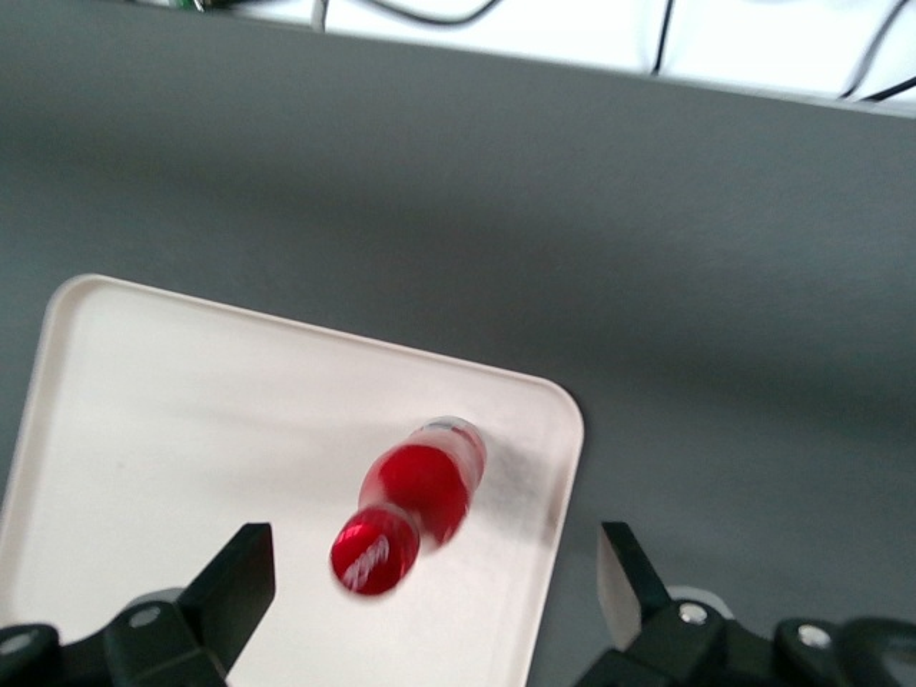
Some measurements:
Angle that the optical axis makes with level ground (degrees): 84
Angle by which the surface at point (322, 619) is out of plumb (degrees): 89
